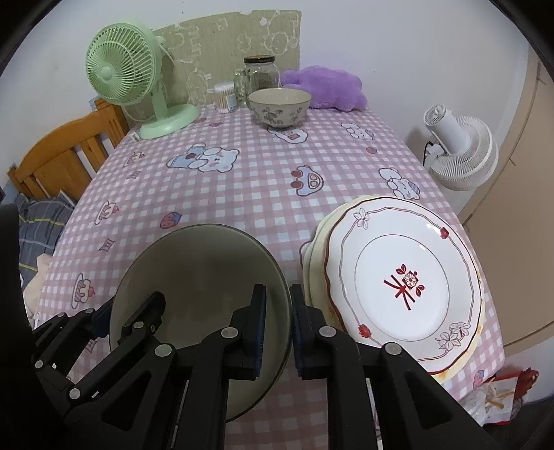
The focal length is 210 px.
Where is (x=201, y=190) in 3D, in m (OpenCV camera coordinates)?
(-0.106, -0.067, 0.290)

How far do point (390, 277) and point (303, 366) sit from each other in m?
0.153

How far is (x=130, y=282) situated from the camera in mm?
125

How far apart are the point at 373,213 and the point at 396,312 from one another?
0.323 ft

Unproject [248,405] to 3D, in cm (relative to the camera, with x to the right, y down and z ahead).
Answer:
(-1.3, 8.1, 7.9)

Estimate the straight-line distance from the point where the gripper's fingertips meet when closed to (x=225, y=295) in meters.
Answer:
0.043

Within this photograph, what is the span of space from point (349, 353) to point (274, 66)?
546 millimetres

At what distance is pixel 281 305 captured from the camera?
102 millimetres

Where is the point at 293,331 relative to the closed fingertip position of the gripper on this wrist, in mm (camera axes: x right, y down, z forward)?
(7, 5, -41)

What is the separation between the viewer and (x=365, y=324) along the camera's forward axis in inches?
5.46

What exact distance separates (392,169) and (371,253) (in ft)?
0.702

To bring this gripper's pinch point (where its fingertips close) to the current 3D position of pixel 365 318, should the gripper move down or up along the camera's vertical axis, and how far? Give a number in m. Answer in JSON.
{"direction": "down", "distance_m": 0.026}

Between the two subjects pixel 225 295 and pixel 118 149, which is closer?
pixel 225 295

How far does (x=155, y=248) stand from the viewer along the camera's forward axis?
0.438 ft

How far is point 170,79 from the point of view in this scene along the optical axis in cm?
42.6

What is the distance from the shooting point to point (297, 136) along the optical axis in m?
0.372

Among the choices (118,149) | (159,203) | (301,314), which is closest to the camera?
(301,314)

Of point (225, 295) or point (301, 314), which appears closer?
point (301, 314)

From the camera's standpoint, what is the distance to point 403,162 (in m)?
0.335

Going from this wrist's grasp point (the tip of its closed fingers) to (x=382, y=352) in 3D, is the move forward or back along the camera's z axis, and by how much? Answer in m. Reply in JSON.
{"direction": "back", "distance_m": 0.066}

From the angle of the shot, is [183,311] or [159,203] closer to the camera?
[183,311]

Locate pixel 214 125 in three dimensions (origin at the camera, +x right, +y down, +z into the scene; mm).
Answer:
(-134, -249, 414)

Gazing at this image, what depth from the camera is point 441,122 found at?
0.389 metres

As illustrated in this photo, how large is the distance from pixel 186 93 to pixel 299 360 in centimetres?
67.1

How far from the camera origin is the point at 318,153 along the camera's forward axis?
1.115ft

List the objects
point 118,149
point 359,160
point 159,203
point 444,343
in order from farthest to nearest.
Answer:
point 118,149 > point 359,160 > point 159,203 > point 444,343

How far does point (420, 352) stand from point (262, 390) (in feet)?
0.434
